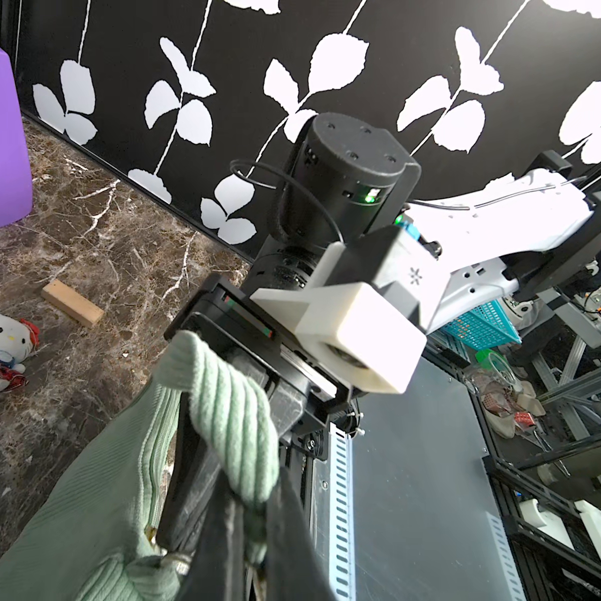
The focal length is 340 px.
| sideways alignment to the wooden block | 25.7 cm left |
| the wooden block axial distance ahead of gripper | 33.1 cm |
